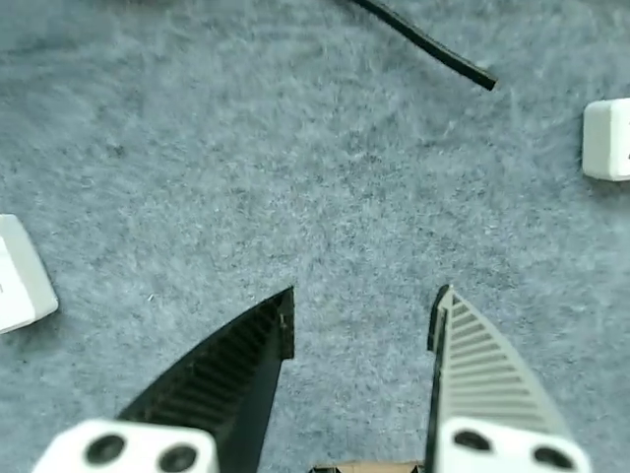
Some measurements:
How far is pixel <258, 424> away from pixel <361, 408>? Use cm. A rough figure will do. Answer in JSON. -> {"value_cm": 12}
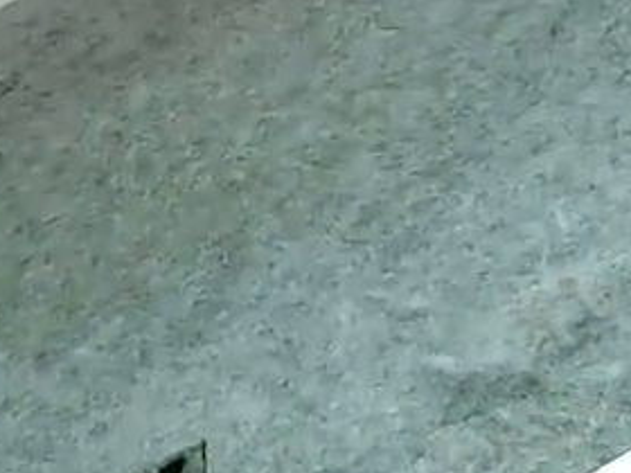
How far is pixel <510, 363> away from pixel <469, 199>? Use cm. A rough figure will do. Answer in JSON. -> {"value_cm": 6}
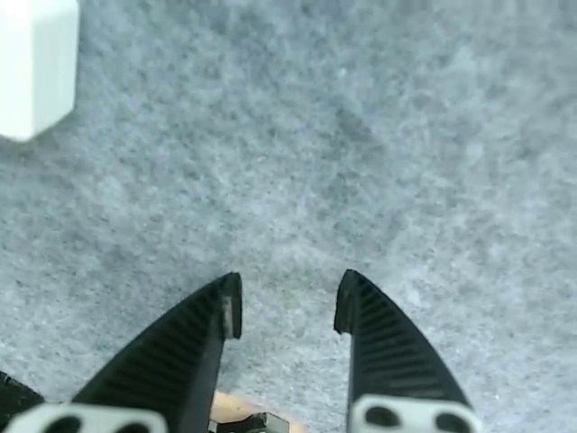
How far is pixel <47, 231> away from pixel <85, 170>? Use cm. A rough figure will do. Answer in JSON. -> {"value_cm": 3}
